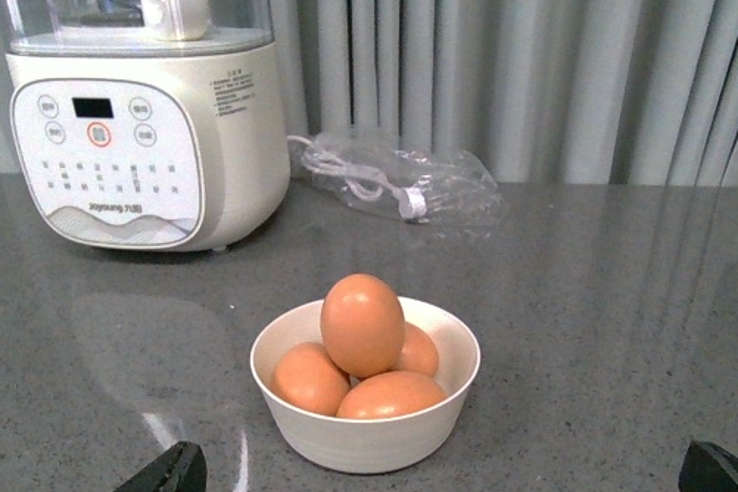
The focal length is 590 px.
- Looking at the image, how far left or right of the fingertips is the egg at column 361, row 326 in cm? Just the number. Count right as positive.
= -1.9
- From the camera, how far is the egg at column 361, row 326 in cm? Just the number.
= 28.1
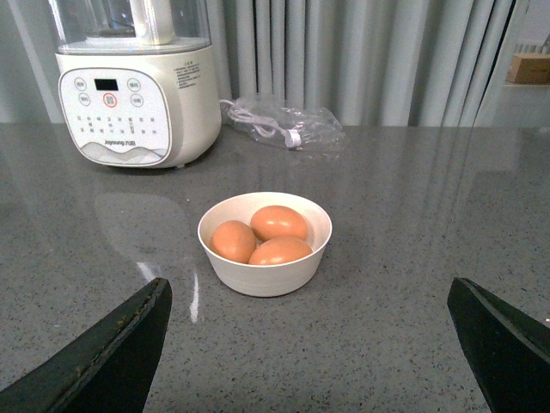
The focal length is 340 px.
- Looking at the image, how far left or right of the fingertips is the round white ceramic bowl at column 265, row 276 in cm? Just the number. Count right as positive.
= -1.6
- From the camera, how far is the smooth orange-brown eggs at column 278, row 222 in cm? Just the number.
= 32.4
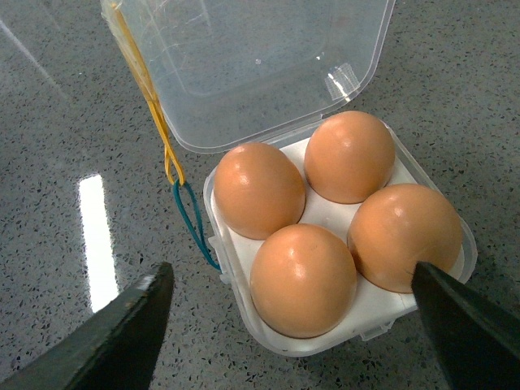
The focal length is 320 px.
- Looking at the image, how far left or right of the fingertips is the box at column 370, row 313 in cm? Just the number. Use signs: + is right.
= +3.5
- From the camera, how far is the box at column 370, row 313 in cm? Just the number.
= 12.6
